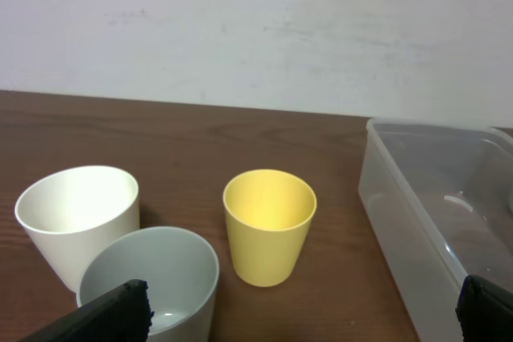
Q: Is the white cup at x=77, y=210 left or right of the gripper, and by how much? (in centimeters) Use a full sentence.
A: The TCP must translate sideways to align with the white cup at x=77, y=210, by 18.3 cm to the left.
Q: What distance lies between the yellow cup at x=267, y=195 and the tips of the gripper? (in centimeters) Use a full sentence.
A: Right now, the yellow cup at x=267, y=195 is 20.7 cm from the gripper tips.
Q: Approach-axis distance from fingertips to the white cup at x=77, y=210, please. (in centimeters) Use a full sentence.
A: Along the gripper's pointing direction, the white cup at x=77, y=210 lies ahead of the fingertips by 15.7 cm.
Q: Along the approach axis only, how far from the fingertips to the container at x=438, y=175? (in centimeters) Use a full sentence.
A: Along the gripper's pointing direction, the container at x=438, y=175 lies ahead of the fingertips by 31.7 cm.
Q: How far laterally do the gripper fingers have to travel to be aligned with the container at x=438, y=175? (in centimeters) Use a full sentence.
A: Seen from the wrist camera, the container at x=438, y=175 is offset from the fingertips by 18.6 cm to the right.
